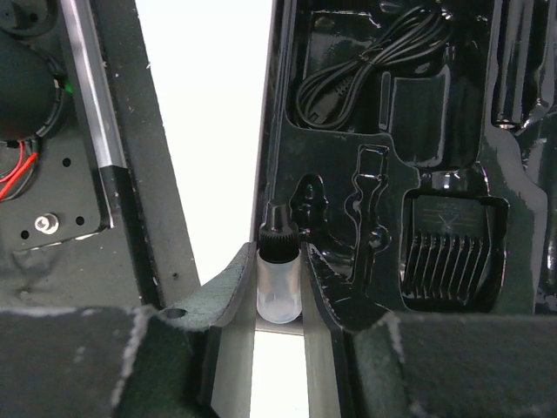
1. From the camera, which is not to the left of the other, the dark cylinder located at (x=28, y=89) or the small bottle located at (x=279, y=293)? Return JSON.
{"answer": "the small bottle"}
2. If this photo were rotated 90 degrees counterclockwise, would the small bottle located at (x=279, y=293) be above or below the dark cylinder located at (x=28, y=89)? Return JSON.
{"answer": "above"}
